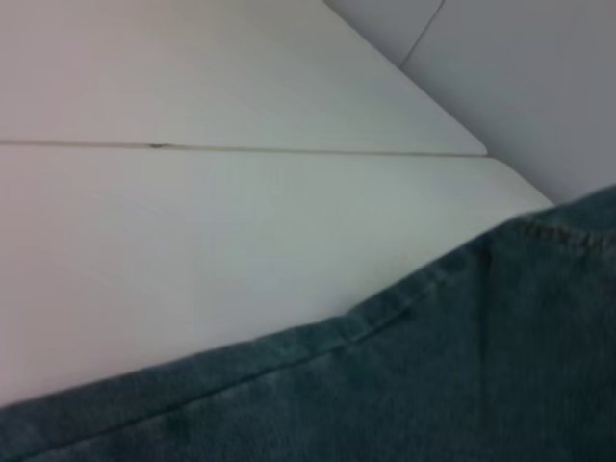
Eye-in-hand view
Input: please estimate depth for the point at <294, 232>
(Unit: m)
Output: roughly 0.360 m
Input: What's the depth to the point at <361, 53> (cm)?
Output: roughly 76.1 cm
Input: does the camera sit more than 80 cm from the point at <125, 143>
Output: nope
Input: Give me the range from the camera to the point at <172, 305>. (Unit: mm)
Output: roughly 265 mm
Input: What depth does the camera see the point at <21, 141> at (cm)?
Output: roughly 29.8 cm
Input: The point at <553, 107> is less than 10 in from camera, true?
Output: nope
